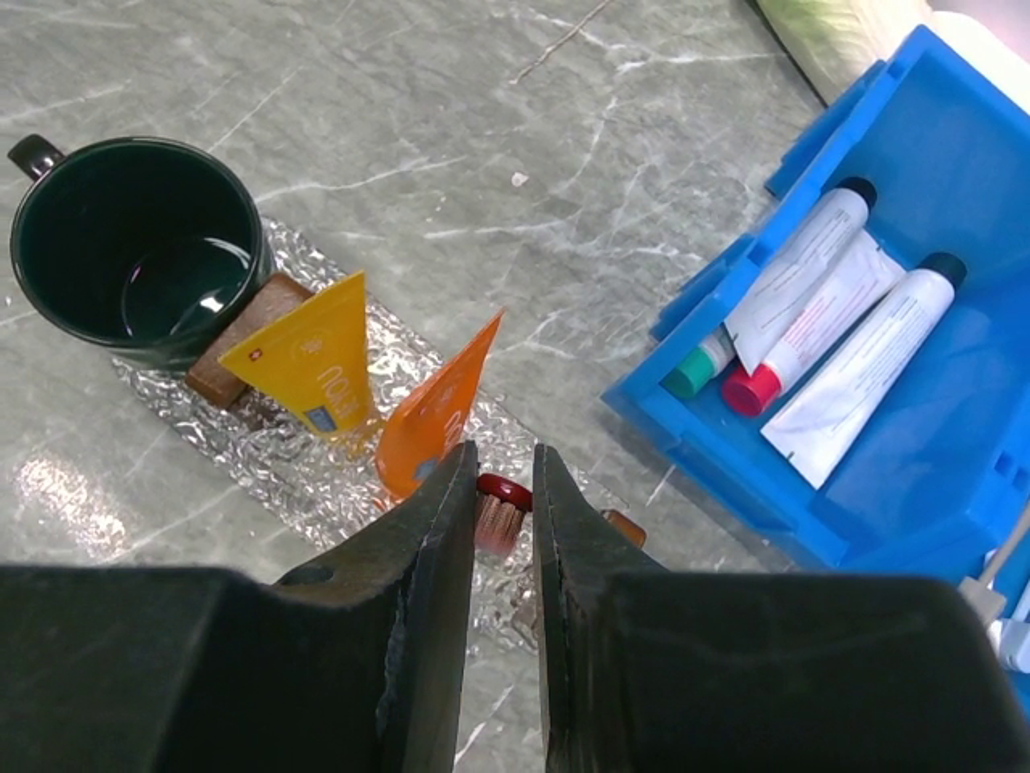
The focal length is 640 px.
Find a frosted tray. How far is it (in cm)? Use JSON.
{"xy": [330, 467], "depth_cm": 32.4}
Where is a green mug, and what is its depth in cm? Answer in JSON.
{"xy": [139, 250], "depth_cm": 30.9}
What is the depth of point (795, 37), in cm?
41.8
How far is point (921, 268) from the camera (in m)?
0.398
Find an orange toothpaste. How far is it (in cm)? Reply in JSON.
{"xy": [433, 422], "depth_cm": 20.2}
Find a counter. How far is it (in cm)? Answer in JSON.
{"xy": [403, 145], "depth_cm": 37.3}
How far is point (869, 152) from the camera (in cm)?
37.8
